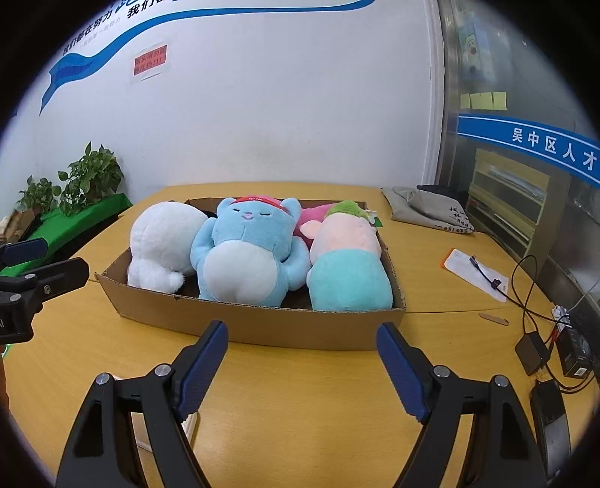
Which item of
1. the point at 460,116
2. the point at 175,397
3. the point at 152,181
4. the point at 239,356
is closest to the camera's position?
the point at 175,397

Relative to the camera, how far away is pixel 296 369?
24.4cm

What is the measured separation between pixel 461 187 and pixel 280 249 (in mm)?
873

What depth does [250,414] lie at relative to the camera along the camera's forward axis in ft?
0.64

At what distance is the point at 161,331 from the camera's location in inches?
11.05

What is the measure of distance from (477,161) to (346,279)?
0.81 meters

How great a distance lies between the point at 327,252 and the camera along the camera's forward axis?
25.7cm

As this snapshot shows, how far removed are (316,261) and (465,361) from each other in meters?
0.25

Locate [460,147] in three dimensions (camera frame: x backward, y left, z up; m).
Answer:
(-0.702, -0.659, 0.464)

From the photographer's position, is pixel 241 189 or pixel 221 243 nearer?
pixel 221 243

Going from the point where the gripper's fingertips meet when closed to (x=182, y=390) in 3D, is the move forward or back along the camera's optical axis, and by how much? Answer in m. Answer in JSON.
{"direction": "back", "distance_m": 0.065}

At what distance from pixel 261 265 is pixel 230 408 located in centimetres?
16.2

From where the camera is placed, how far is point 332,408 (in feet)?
0.67

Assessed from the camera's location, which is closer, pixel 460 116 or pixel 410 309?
pixel 410 309

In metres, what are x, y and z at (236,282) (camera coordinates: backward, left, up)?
(-0.241, 0.070, -0.025)

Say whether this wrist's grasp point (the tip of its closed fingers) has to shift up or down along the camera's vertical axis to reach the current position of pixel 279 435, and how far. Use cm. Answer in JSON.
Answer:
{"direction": "down", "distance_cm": 13.5}

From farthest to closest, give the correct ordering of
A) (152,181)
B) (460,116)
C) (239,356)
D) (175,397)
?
(152,181), (460,116), (239,356), (175,397)

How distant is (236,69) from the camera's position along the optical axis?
0.66m

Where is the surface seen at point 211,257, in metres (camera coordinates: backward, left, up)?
(-0.247, 0.101, 0.002)

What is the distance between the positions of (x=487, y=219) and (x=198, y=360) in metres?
0.87

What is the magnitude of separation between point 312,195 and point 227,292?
24.14 inches

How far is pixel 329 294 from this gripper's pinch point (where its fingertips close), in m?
0.11

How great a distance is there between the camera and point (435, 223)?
575 mm

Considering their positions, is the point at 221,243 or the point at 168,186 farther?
the point at 168,186

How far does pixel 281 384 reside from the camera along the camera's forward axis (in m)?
0.23

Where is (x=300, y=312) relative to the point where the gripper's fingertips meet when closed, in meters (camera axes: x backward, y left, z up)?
(-0.087, 0.001, -0.014)

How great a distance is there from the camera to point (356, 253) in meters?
0.24
